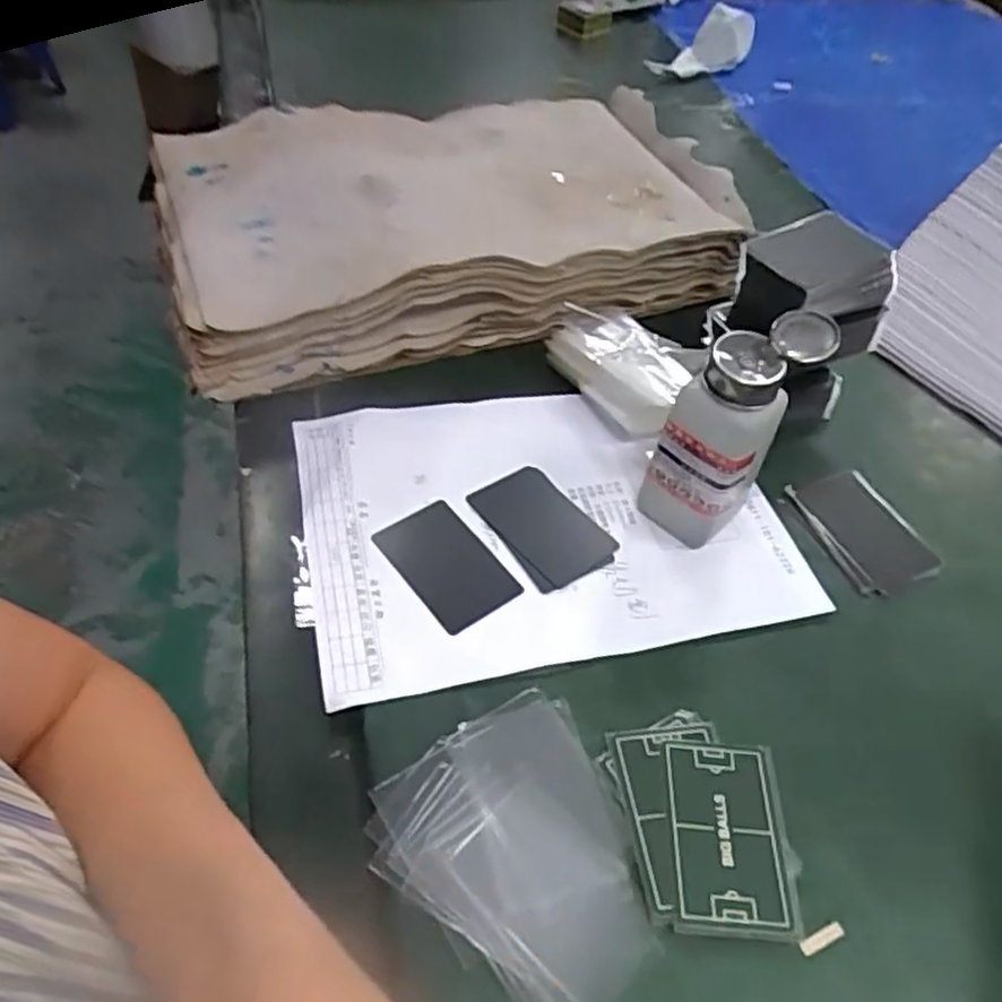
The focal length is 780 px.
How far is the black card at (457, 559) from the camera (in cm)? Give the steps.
Opposite edges: (405, 517), (487, 616)
Physical size: about 7.7 cm
Apparent size = sqrt((487 - 405)^2 + (616 - 517)^2) = 129 px
Distance from the camera = focal length * physical size / apparent size = 780 * 7.7 / 129 = 46.6 cm
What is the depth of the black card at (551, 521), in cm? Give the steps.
Opposite edges: (504, 476), (586, 575)
Physical size: about 8.1 cm
Apparent size = sqrt((586 - 504)^2 + (575 - 476)^2) = 129 px
Distance from the camera = focal length * physical size / apparent size = 780 * 8.1 / 129 = 49.0 cm
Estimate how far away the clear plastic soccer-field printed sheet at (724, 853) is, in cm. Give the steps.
Opposite edges: (727, 746), (739, 936)
Physical size: about 9.0 cm
Apparent size = sqrt((739 - 727)^2 + (936 - 746)^2) = 190 px
Distance from the camera = focal length * physical size / apparent size = 780 * 9.0 / 190 = 36.9 cm
